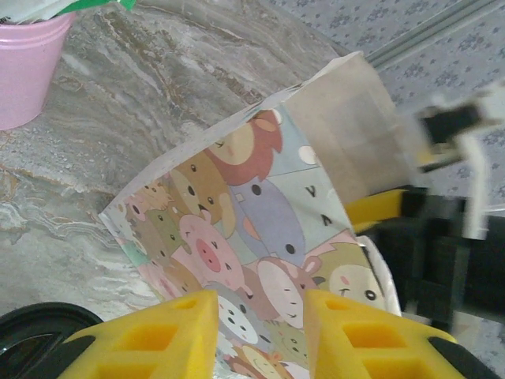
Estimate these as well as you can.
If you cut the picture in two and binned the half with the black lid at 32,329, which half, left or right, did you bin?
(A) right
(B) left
(B) left
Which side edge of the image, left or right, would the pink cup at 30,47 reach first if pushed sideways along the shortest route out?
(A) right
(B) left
(B) left
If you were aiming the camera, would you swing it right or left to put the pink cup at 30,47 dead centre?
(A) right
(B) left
(B) left
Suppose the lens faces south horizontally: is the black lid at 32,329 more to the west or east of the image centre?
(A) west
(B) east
(B) east
